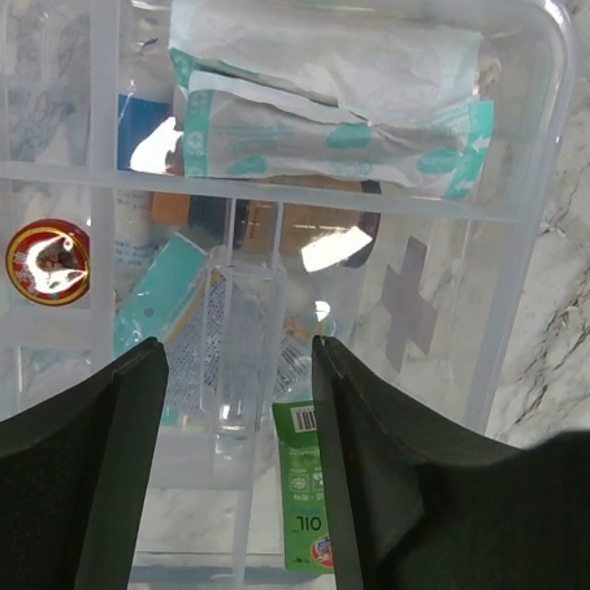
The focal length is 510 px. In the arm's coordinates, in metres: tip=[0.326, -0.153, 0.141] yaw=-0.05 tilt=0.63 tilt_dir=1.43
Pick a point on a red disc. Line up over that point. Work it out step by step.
Red disc: at (47, 252)
Spot straight below the gripper: (230, 262)
Gap right in the image ≈ -0.054 m
Gap up in the image ≈ 0.028 m
Image right, in the arm's axes = (cos(yaw), sin(yaw)) = (cos(-0.05), sin(-0.05)) = (0.999, -0.050)
Image up, in the arm's axes = (-sin(yaw), cos(yaw)) = (0.050, 0.999)
Move = gap right × image right + gap up × image up = -0.054 × (0.999, -0.050) + 0.028 × (0.050, 0.999) = (-0.053, 0.031) m
New position = tip + move = (0.326, -0.153) + (-0.053, 0.031) = (0.273, -0.122) m
Distance to move = √((-0.053)² + 0.031²) = 0.061 m
Already lined up (within 0.02 m)? 0.061 ≥ 0.02, so no
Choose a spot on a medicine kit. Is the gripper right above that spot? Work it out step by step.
Medicine kit: at (233, 164)
Spot straight below the gripper: (230, 262)
Gap right in the image ≈ 0.000 m
Gap up in the image ≈ 0.052 m
Image right, in the arm's axes = (cos(yaw), sin(yaw)) = (cos(-0.05), sin(-0.05)) = (0.999, -0.050)
Image up, in the arm's axes = (-sin(yaw), cos(yaw)) = (0.050, 0.999)
Move = gap right × image right + gap up × image up = 0.000 × (0.999, -0.050) + 0.052 × (0.050, 0.999) = (0.003, 0.052) m
New position = tip + move = (0.326, -0.153) + (0.003, 0.052) = (0.329, -0.101) m
Distance to move = √(0.003² + 0.052²) = 0.052 m
Lined up (within 0.02 m)? 0.052 ≥ 0.02, so no
